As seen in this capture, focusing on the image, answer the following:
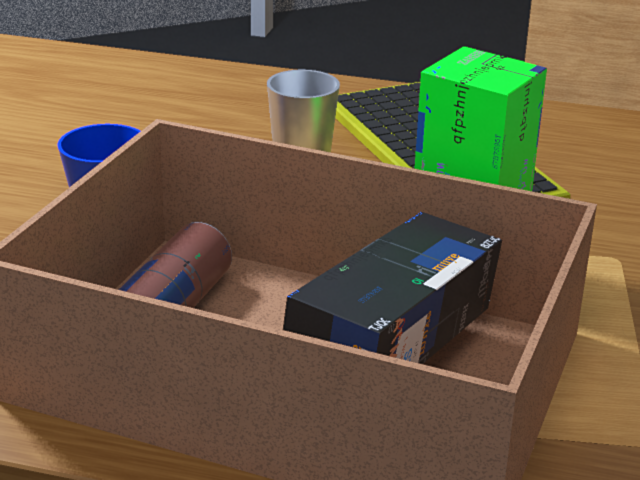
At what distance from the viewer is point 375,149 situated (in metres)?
1.267

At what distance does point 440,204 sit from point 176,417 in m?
0.284

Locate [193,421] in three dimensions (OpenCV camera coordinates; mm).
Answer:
(-87, 124, 835)

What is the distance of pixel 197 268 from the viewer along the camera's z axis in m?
0.981

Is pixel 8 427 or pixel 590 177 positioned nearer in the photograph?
pixel 8 427

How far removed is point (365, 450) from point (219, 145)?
346mm

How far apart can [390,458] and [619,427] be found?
0.203m

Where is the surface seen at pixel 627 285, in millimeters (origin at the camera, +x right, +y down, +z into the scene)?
(268, 40, 1062)

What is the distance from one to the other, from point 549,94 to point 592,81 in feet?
0.264

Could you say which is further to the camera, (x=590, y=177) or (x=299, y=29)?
(x=299, y=29)

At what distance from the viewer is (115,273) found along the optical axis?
1026 mm

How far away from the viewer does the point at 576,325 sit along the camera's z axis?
0.976 metres

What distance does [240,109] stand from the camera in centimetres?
136.9

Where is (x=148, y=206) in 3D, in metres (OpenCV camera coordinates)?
(-0.149, -0.029, 1.058)

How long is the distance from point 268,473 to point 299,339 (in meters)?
0.118

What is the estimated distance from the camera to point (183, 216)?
1083mm

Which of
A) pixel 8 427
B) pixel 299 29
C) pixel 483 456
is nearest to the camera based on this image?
pixel 483 456

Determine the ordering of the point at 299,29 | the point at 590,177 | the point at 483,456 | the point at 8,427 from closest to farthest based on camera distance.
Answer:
the point at 483,456, the point at 8,427, the point at 590,177, the point at 299,29

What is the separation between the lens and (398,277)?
2.820 feet

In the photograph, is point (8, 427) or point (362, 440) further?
point (8, 427)

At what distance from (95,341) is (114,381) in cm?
3.3

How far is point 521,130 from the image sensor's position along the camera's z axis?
3.225 feet

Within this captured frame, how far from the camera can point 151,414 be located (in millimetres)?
847
